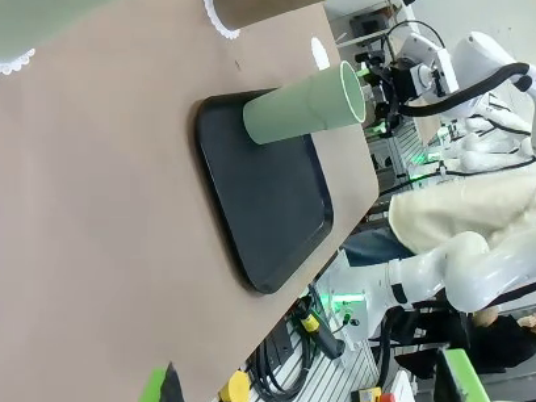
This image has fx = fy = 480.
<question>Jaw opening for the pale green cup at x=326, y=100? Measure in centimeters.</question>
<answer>Approx. 6.9 cm</answer>
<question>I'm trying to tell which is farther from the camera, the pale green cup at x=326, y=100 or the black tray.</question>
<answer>The black tray</answer>
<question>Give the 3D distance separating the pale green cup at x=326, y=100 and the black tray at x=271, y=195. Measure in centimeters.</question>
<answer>Approx. 16.9 cm</answer>
